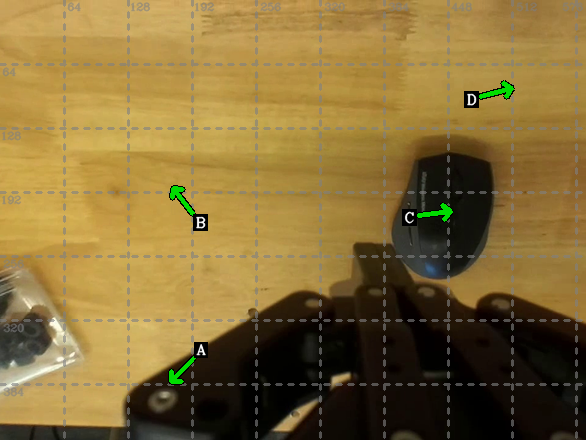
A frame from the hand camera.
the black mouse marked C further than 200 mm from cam yes
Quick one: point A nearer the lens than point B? yes
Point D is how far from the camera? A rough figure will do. ~298 mm
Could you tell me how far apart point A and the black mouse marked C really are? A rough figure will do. ~252 mm
